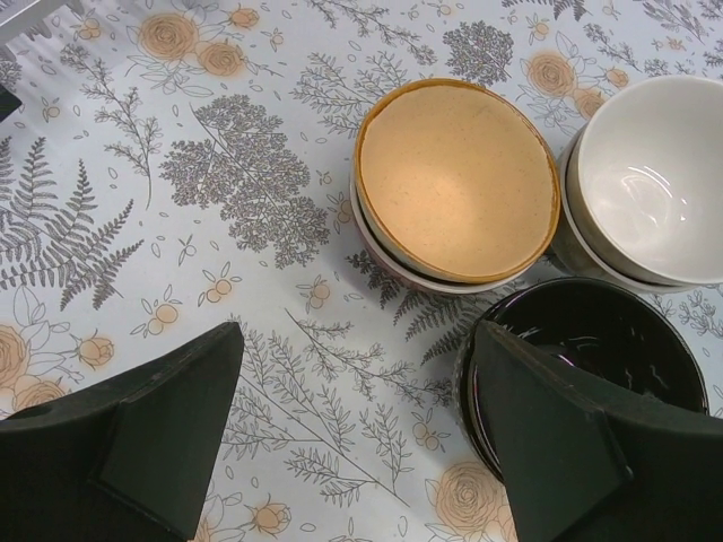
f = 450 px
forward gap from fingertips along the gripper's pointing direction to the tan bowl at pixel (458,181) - 111 mm
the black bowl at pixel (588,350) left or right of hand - Right
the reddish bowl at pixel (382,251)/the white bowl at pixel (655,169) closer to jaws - The reddish bowl
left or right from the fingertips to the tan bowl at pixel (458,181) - Right
